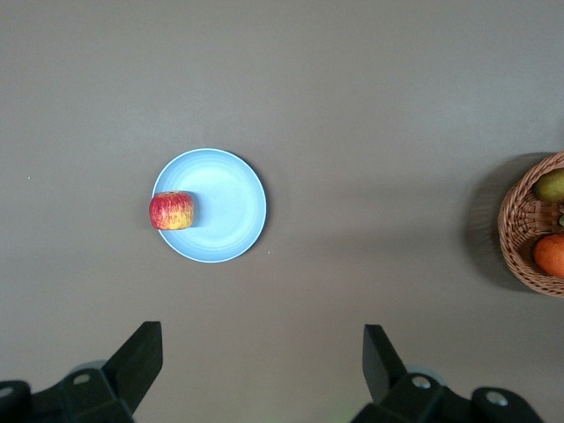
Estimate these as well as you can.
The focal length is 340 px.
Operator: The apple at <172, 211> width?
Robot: Approximately 7.0 centimeters.
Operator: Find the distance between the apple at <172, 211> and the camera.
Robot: Approximately 54.7 centimeters.
